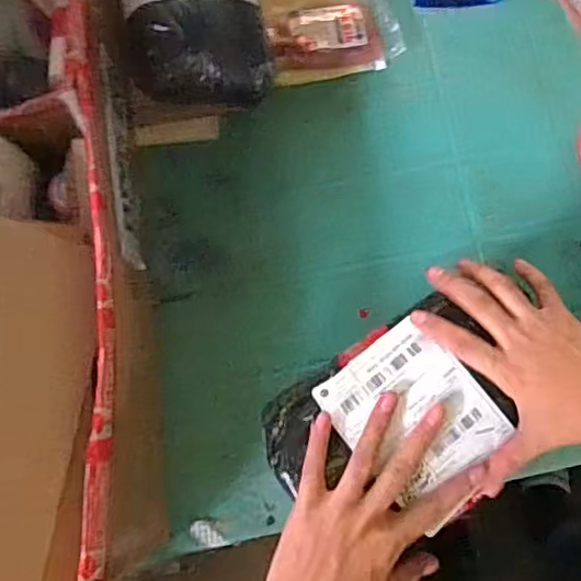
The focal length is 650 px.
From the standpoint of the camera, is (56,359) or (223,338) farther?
(223,338)

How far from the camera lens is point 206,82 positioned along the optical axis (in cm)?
56.2

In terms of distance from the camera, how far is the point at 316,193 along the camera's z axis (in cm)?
65.0

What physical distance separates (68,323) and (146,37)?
23.8cm

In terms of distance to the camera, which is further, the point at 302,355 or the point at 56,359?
the point at 302,355

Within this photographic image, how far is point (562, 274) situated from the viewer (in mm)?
576

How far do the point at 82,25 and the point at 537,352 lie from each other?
1.428 feet

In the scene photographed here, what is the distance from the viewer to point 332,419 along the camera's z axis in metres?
0.486

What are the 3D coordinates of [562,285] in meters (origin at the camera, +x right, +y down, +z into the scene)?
(0.255, -0.004, 0.577)

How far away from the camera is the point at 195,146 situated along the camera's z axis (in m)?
0.653

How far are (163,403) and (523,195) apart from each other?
378 millimetres

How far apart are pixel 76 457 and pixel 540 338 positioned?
1.079ft

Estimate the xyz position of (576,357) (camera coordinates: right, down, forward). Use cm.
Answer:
(19.7, 4.7, 42.8)

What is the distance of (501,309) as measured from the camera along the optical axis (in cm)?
46.0

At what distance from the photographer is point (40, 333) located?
0.524m

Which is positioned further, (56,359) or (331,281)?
(331,281)

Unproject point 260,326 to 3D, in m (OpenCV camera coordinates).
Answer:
(-0.024, 0.030, 0.629)

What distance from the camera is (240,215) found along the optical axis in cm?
64.8

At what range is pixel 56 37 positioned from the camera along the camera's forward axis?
0.533 metres

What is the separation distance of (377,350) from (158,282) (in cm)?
22.6

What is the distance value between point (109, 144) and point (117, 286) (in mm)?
126

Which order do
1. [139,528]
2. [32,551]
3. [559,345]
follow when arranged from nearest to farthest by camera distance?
[559,345] < [32,551] < [139,528]

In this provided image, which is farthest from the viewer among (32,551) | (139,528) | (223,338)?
(223,338)
